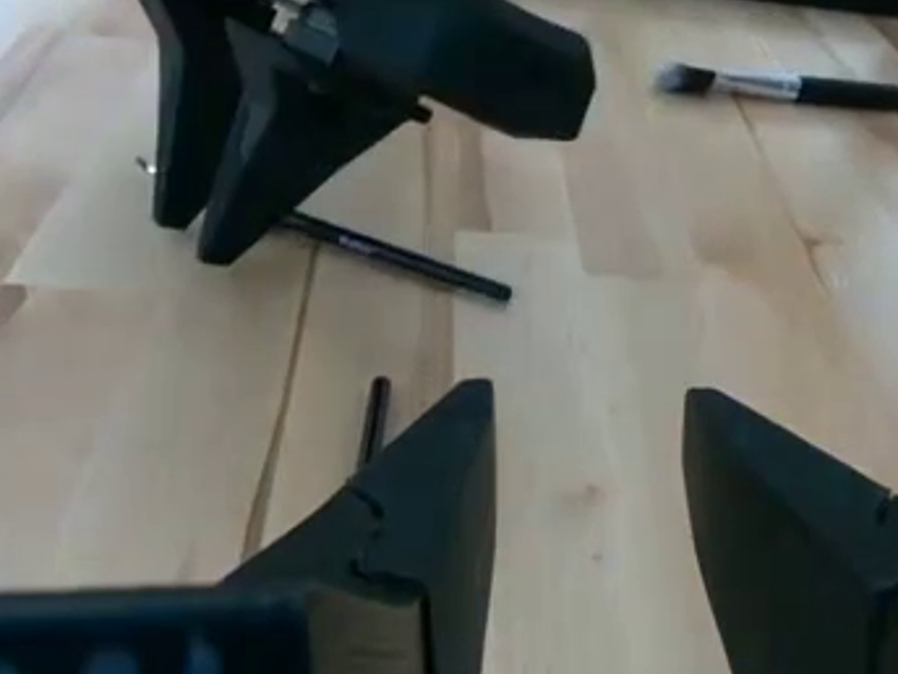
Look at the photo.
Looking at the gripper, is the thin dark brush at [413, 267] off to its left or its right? left
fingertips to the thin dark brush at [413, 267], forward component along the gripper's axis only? 16.1 cm
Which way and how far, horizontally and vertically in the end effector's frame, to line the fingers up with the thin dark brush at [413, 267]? 4.6 cm left, then 3.6 cm down
